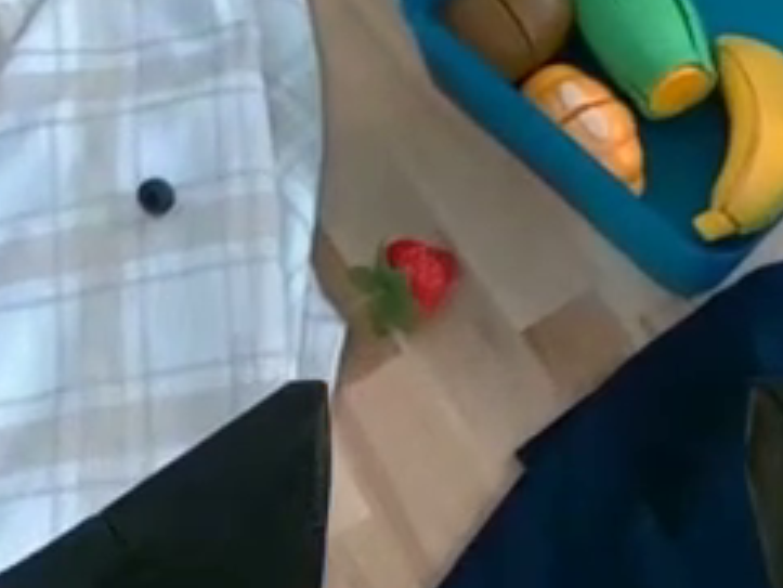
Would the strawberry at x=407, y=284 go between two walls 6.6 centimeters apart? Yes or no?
Yes.

